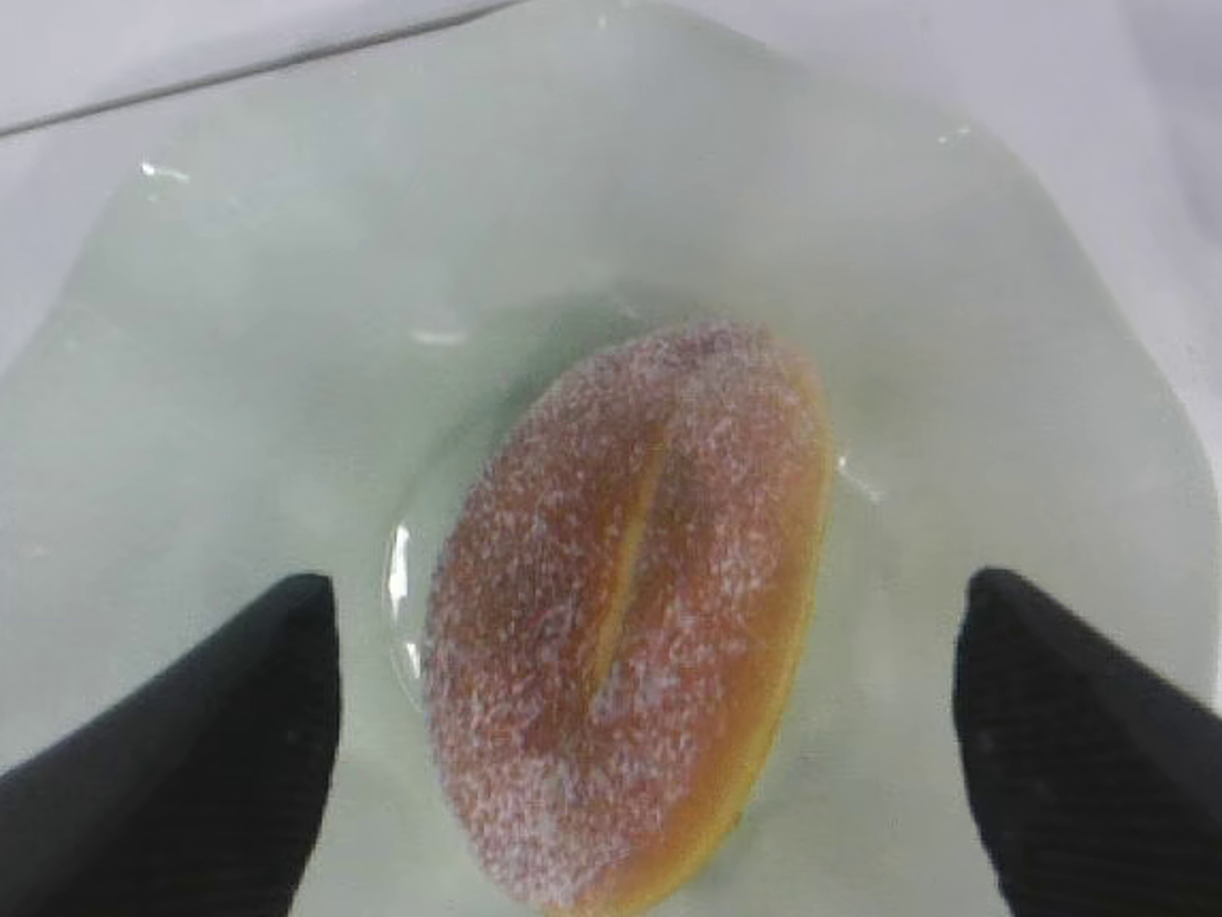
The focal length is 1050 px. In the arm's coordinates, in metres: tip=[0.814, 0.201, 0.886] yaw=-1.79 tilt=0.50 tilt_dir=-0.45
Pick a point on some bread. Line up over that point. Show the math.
Bread: at (630, 596)
Spot straight below the gripper: (615, 610)
Error right in the picture ≈ 0.003 m
Error up in the picture ≈ 0.002 m
Picture right, in the arm's axes = (cos(yaw), sin(yaw)) = (cos(-1.79), sin(-1.79)) = (-0.217, -0.976)
Picture up, in the arm's axes = (-sin(yaw), cos(yaw)) = (0.976, -0.217)
Move = error right × picture right + error up × picture up = 0.003 × (-0.217, -0.976) + 0.002 × (0.976, -0.217) = (0.001, -0.003) m
New position = tip + move = (0.814, 0.201) + (0.001, -0.003) = (0.815, 0.198) m
Distance to move = √(0.001² + (-0.003)²) = 0.003 m
Lined up before moving (within 0.02 m)? 0.003 < 0.02, so yes
